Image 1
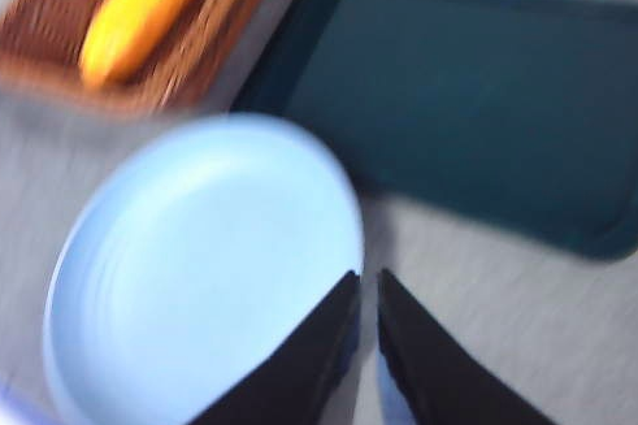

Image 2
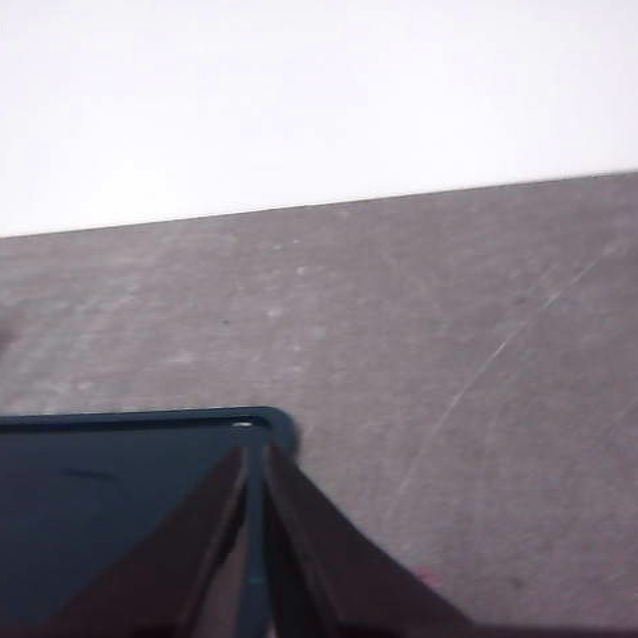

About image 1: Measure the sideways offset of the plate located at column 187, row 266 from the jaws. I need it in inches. Left 4.3 inches
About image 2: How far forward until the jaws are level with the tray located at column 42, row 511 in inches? About 6.3 inches
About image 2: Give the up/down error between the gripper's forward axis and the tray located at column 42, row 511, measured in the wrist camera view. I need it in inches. Down 5.6 inches
